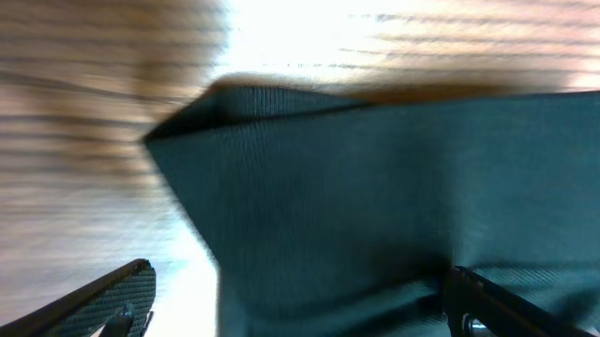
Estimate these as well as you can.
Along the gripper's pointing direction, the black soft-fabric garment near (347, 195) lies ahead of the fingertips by 37 mm.
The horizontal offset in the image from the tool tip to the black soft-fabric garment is 20 mm to the right.
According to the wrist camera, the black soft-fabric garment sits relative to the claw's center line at 8 mm up.
